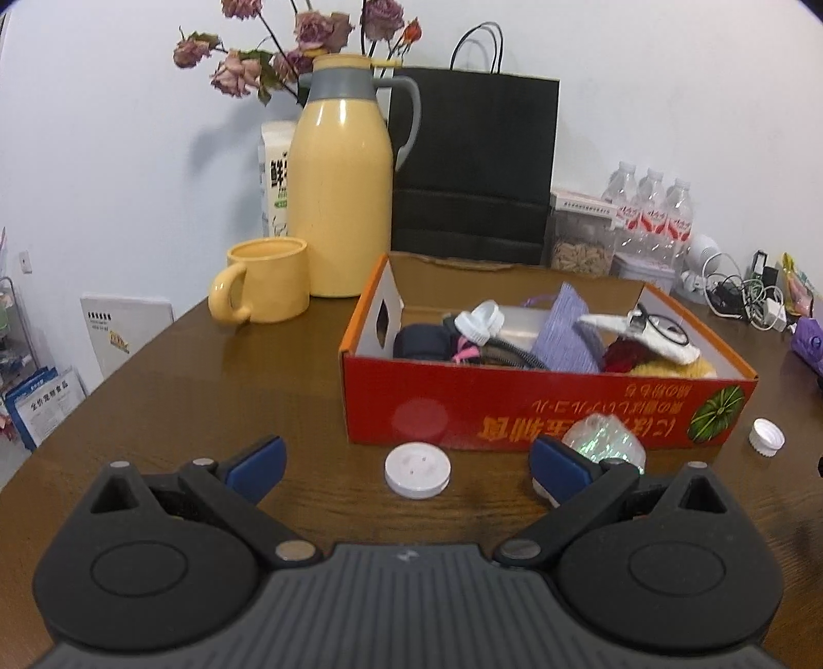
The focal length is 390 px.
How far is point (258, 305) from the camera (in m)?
0.398
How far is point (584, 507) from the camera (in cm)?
7.2
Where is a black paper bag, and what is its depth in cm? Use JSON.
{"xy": [474, 164], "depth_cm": 52.5}
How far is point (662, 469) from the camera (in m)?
0.231
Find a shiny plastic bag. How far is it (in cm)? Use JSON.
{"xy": [606, 443], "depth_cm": 17.8}
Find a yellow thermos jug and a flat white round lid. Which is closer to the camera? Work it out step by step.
Yellow thermos jug: at (339, 189), depth ≈ 42.0 cm
Flat white round lid: at (417, 471), depth ≈ 22.5 cm
Depths: 22.5 < 42.0
Answer: flat white round lid
